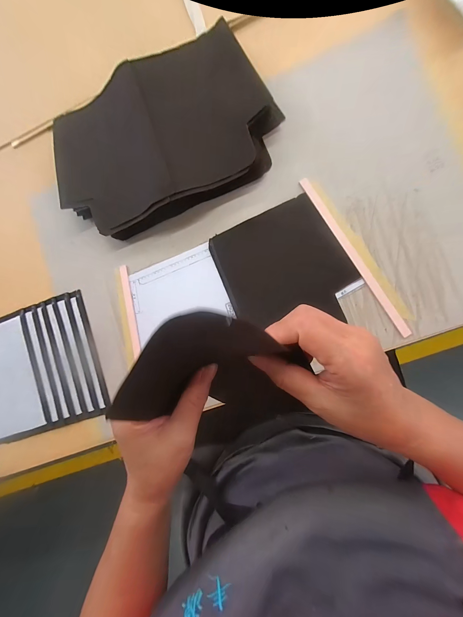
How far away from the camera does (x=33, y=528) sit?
1.726 m

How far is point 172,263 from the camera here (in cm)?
33.6

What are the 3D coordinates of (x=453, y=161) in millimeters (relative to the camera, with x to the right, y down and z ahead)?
(248, -165, 285)

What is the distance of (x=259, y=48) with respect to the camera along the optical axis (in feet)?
1.015

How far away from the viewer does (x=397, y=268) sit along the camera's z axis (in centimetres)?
29.5

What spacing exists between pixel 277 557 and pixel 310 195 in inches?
14.10

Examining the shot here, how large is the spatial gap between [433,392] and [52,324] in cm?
183.3

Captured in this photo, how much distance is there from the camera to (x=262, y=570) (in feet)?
0.652

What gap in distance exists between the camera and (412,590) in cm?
15.3

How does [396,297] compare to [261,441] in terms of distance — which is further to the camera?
[261,441]

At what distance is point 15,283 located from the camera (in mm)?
403

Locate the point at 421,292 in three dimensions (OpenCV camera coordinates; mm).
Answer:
(216, -19, 290)

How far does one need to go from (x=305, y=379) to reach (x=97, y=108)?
392 mm

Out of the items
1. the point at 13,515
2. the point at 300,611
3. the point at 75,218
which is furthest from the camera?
the point at 13,515

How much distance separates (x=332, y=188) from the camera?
307 millimetres

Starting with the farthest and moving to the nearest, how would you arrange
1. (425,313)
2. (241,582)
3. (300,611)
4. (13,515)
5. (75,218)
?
(13,515) → (75,218) → (425,313) → (241,582) → (300,611)

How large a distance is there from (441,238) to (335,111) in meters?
0.195

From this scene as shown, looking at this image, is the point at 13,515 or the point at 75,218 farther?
the point at 13,515

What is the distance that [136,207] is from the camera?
311 millimetres

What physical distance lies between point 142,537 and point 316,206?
378mm

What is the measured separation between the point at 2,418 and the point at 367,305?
0.509 meters

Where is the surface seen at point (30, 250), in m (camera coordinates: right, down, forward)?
(-0.323, -0.093, 0.411)

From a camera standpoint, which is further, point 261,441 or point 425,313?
point 261,441
